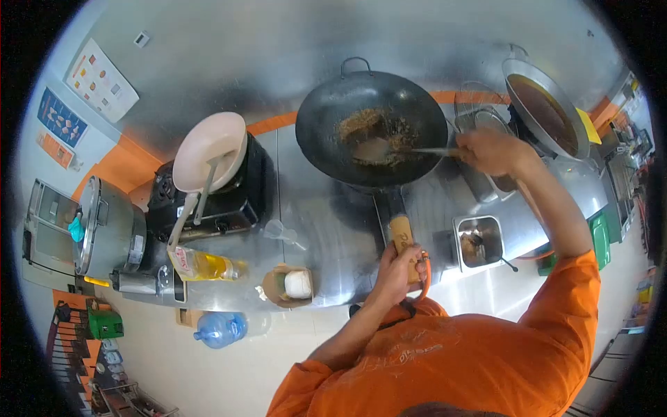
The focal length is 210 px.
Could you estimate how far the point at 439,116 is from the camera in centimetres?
49.5

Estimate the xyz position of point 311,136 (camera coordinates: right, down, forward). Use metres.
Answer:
(-0.069, -0.192, 0.526)

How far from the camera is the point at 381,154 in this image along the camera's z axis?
56.4cm

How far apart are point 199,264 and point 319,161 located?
45.7 centimetres

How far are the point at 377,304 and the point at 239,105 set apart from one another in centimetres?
90.1

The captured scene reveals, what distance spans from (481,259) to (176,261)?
2.976ft

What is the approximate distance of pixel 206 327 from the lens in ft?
3.553

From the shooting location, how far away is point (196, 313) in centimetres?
119.8

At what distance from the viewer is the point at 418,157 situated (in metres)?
0.537

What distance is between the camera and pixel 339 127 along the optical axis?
603 mm

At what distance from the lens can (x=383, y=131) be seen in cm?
60.2

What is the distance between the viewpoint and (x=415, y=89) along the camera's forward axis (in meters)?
0.530

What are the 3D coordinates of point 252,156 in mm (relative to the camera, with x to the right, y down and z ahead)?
(-294, -188, 676)

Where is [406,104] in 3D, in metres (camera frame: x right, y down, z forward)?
(0.208, -0.325, 0.569)

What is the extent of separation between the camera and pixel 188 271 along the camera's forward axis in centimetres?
46.2

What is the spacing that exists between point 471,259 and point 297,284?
0.543 m
